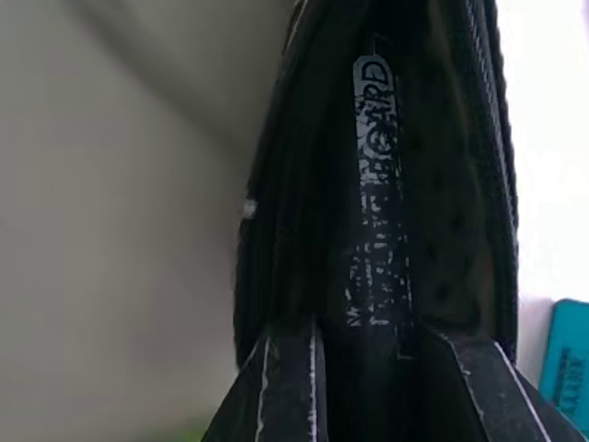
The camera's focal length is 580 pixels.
1. Find the depth of the red marker at [374, 353]. [centimetres] Tell me briefly.
It's 8.7 cm away.
2. Straight-line distance, the red marker at [374, 353] to the surface at [362, 311] (centimetres)? Tell me briefly.
I get 0.7 cm.
3. Can you tell how far the surface at [422, 155] is from the camera (centimetres)? Tell me briefly.
Approximately 10.7 cm.
4. The surface at [252, 398] or the surface at [551, 330]: which one is nearer the camera? Tell me briefly.
the surface at [252, 398]
5. Distance, the surface at [252, 398] to the surface at [345, 126] (centimetres)? Tell me briefly.
Around 5.5 cm.
6. What distance separates the surface at [362, 311] from the camera (centimetres)? Tell me briefly.
Its depth is about 9.1 cm.
7. What's the distance from my viewpoint to the surface at [475, 16] (centimetres)? Tell me briefly.
Maybe 11.0 cm.
8. How far away does the surface at [345, 126] sit from the point where this was shot (centimetres)? Tell me briefly.
10.5 cm.
